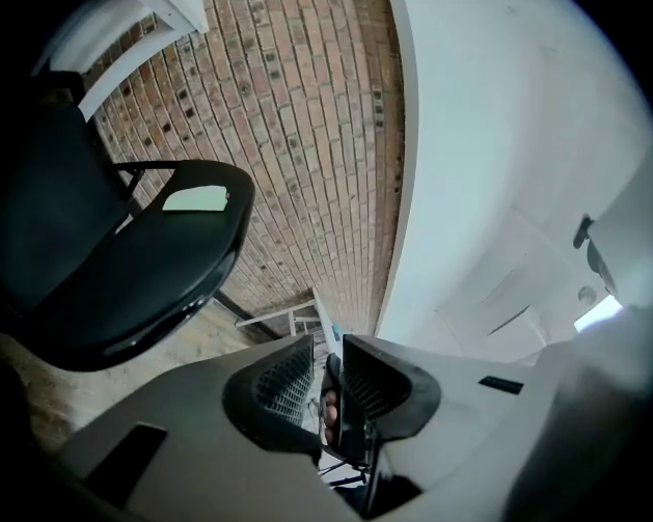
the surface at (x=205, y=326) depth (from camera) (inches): 32.0
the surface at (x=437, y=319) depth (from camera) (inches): 106.2
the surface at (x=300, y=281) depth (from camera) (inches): 44.9
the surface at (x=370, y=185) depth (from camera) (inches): 29.9
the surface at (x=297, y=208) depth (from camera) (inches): 29.4
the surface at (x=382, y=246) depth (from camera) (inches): 44.1
